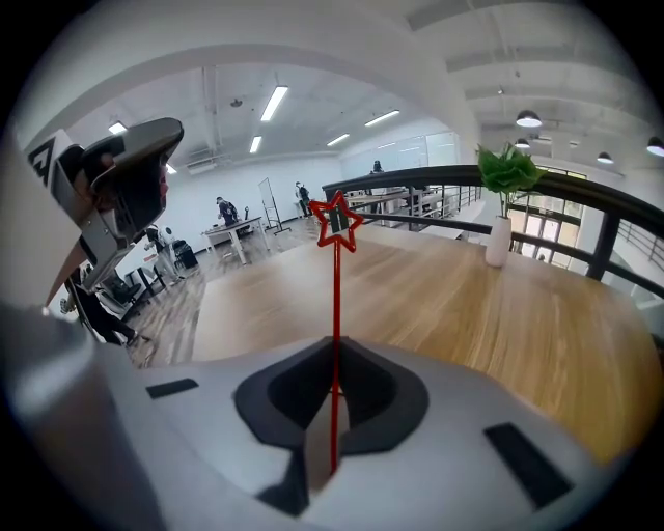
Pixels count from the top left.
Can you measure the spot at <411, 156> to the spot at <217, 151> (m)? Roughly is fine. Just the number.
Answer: 6.9
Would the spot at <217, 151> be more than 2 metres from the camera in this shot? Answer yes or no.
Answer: yes
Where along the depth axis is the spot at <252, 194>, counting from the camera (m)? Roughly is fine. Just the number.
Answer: 5.5
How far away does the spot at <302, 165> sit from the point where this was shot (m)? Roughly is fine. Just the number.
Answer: 6.1
